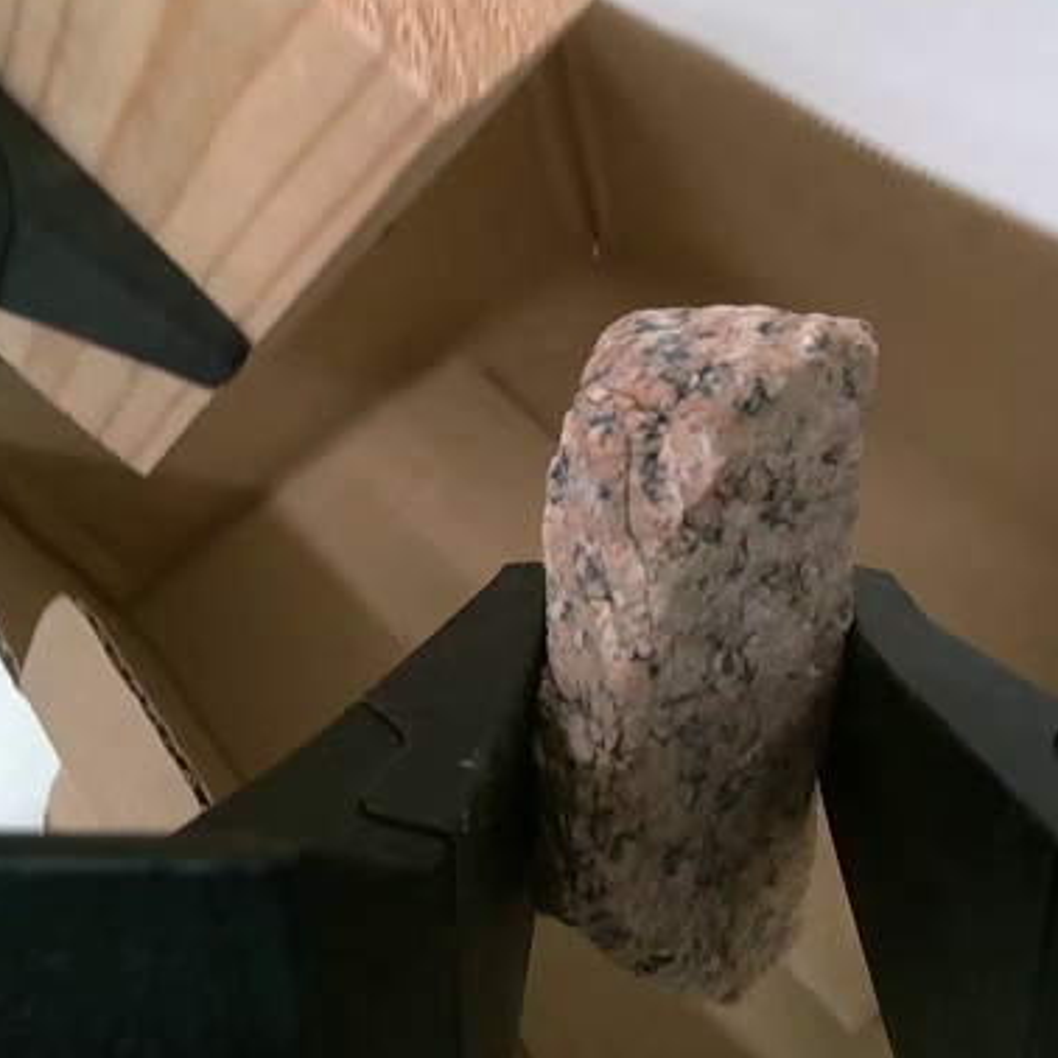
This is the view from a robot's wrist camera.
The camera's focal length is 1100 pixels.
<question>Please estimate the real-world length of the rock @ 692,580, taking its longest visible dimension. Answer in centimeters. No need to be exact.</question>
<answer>6 cm.</answer>
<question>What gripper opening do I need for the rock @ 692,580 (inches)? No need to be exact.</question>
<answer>1 in.</answer>
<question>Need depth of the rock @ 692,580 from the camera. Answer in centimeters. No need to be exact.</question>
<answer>8 cm.</answer>
